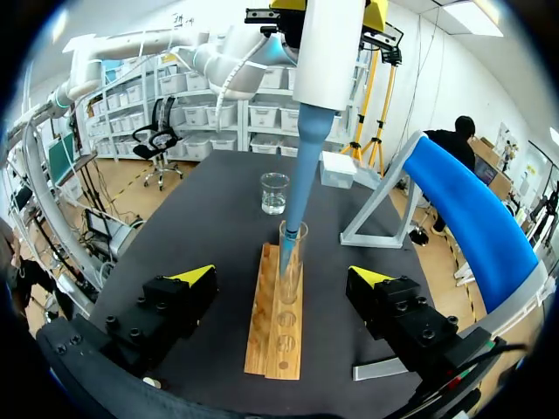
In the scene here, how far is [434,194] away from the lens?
6.96 inches

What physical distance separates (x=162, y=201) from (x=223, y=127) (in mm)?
1002

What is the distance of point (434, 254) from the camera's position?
1.29 metres

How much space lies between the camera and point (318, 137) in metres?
0.08

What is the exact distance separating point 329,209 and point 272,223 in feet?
0.53

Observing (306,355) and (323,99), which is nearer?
(323,99)

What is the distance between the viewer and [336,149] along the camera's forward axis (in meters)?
2.11

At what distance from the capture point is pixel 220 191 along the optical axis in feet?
1.65

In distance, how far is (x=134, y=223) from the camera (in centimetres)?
126.1

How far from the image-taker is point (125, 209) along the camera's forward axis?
139.5 centimetres

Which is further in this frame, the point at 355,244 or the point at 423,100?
the point at 423,100

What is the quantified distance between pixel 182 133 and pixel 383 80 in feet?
8.86

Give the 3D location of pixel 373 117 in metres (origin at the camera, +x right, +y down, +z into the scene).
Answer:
(1.119, -1.074, 1.914)

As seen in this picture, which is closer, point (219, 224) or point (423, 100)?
point (219, 224)

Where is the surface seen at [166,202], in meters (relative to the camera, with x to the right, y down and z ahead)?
(-0.328, -0.005, 0.444)

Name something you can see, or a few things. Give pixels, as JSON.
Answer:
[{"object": "test tube", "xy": [292, 278]}]

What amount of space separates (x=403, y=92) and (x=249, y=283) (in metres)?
2.58

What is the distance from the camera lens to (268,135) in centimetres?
215.5
